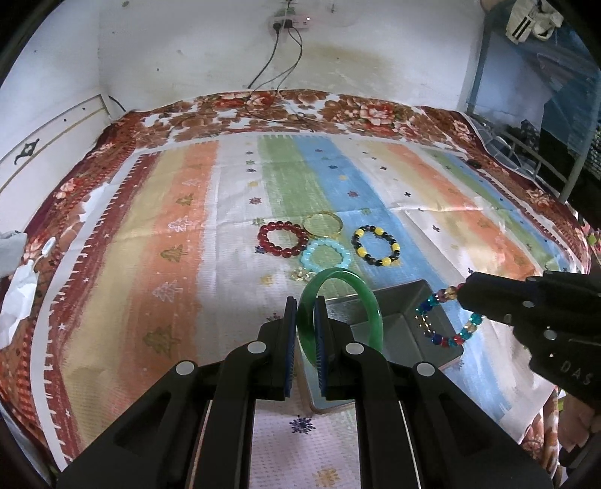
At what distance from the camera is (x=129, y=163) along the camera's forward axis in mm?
516

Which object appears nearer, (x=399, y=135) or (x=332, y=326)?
(x=332, y=326)

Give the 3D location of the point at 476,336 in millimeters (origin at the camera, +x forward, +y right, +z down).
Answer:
(226, 229, 118)

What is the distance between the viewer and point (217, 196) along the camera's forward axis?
40.6cm

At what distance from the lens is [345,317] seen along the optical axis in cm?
22.4

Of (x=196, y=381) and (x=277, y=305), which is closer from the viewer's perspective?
(x=196, y=381)

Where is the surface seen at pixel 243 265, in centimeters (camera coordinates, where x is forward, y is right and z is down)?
(30.1, -8.1, 2.3)

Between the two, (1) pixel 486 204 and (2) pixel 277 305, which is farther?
(1) pixel 486 204

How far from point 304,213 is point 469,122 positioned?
1.31m

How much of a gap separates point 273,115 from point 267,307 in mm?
815

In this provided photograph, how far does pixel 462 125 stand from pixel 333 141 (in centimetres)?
90.7

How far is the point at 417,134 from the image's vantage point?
0.89 meters

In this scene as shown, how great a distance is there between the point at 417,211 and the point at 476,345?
0.29m

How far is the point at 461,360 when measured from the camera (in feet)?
0.69

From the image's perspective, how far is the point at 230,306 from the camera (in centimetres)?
25.2

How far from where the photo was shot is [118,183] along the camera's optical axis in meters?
0.44

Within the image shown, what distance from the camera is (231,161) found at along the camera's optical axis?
515 mm

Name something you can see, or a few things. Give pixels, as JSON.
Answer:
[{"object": "green jade bangle", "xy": [369, 312]}, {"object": "multicoloured glass-bead bracelet", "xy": [447, 319]}]
